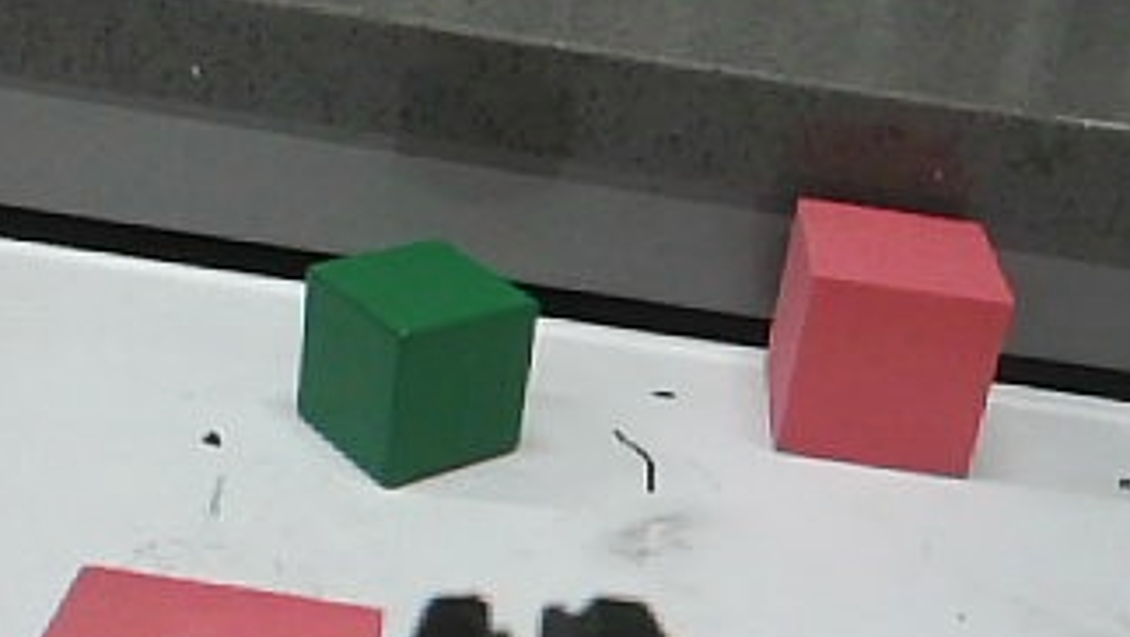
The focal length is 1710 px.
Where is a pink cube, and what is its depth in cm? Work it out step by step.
Position in the image: (890, 323)
Opposite edges: (870, 464), (909, 215)
Size in pixels = √((909 − 870)² + (464 − 215)²) = 252 px
Physical size ≈ 8.0 cm
Depth = focal length × physical size / size in pixels = 1710 × 8.0 / 252 = 54.3 cm
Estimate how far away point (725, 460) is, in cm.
51.9
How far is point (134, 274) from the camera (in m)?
0.578
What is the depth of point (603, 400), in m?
0.542
